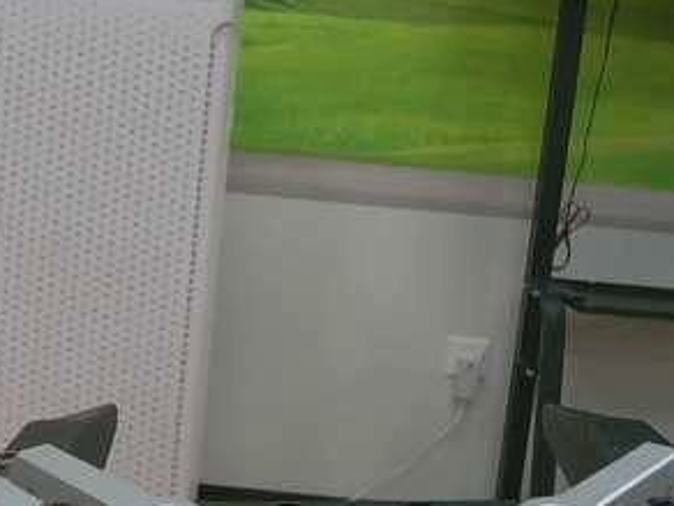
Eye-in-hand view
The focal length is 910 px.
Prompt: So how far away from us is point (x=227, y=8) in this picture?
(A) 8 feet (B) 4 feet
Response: (B) 4 feet

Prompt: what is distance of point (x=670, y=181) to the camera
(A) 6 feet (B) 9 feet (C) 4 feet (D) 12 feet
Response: (A) 6 feet

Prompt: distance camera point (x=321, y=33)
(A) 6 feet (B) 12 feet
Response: (A) 6 feet

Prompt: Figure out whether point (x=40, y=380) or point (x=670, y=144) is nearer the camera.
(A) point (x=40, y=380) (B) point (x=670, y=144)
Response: (A) point (x=40, y=380)

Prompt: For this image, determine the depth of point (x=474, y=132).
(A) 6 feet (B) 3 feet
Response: (A) 6 feet

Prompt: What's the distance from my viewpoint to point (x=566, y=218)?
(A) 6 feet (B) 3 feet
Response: (A) 6 feet

